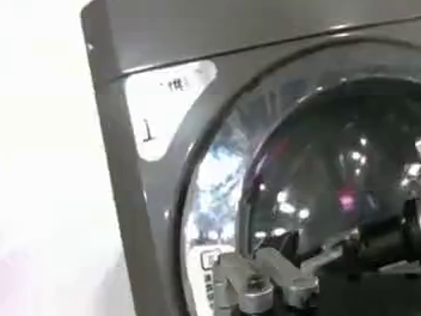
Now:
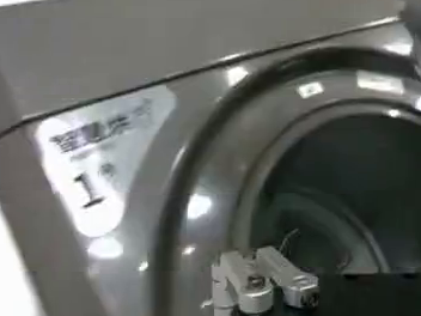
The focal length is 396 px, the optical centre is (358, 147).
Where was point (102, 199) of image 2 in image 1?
[155, 137]
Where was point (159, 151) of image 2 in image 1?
[199, 109]
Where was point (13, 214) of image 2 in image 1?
[108, 136]
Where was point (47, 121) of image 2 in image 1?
[135, 76]
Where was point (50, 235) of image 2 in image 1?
[124, 154]
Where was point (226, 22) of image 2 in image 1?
[274, 9]
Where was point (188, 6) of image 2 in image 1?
out of view
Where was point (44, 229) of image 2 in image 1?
[121, 149]
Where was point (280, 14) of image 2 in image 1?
[322, 4]
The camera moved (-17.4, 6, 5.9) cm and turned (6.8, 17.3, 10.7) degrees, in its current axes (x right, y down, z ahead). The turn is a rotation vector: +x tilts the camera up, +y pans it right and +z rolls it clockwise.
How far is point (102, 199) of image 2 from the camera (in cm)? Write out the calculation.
Same point in image 1: (155, 137)
Lens distortion: small
Corrected for the turn = (155, 137) rotated by (-6.8, -17.3, -10.7) degrees = (-26, 249)
Shift in x = -26 - 102 = -128 px
Pixels from centre = -26 - 358 = -384 px
Depth = (focal length * move right - pixels from centre * move ahead) / shift = (396 * (-17.4) - (-384) * 5.9) / (-128) = (-6890.4 - (-2265.6)) / (-128) = -4624.8 / (-128) = 36.1 cm
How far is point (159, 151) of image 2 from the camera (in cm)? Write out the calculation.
Same point in image 1: (199, 109)
Lens distortion: small
Corrected for the turn = (199, 109) rotated by (-6.8, -17.3, -10.7) degrees = (35, 202)
Shift in x = 35 - 159 = -124 px
Pixels from centre = 35 - 358 = -323 px
Depth = (focal length * move right - pixels from centre * move ahead) / shift = (396 * (-17.4) - (-323) * 5.9) / (-124) = (-6890.4 - (-1905.7)) / (-124) = -4984.7 / (-124) = 40.2 cm
